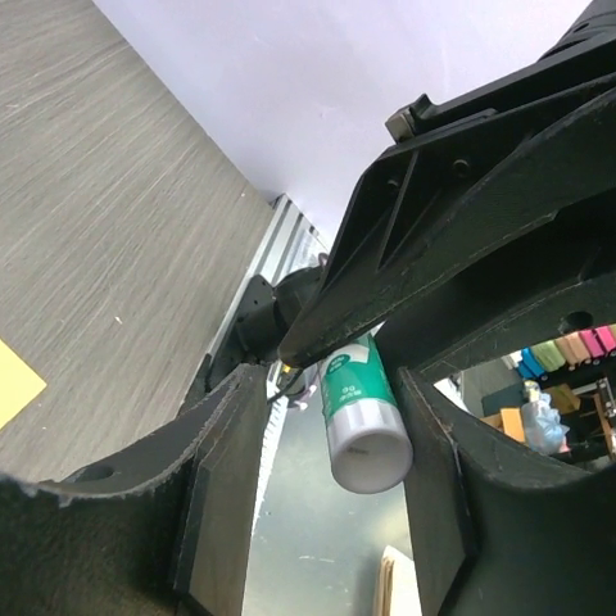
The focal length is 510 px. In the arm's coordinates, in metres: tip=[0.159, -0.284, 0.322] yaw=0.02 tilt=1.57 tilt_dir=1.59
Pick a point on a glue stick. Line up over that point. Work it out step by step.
Glue stick: pixel (368, 443)
Where the gripper would land: (328, 372)
Offset right in the image ≈ -0.011 m (measured in the arm's xy plane; from this camera angle, the point appears right of the landing spot)
Offset up in the image ≈ -0.032 m
Image right, in the arm's axes = (cos(yaw), sin(yaw)) = (cos(0.02), sin(0.02)) = (1.000, 0.020)
Image up, in the arm's axes = (-sin(yaw), cos(yaw)) = (-0.020, 1.000)
Move = offset right × image right + offset up × image up = -0.011 × (1.000, 0.020) + (-0.032) × (-0.020, 1.000) = (-0.010, -0.032) m
New position = tip + move = (0.159, -0.284) + (-0.010, -0.032) = (0.149, -0.316) m
Length of the move = √((-0.010)² + (-0.032)²) = 0.034 m
Lined up to begin with (within 0.02 m)? 0.034 ≥ 0.02, so no
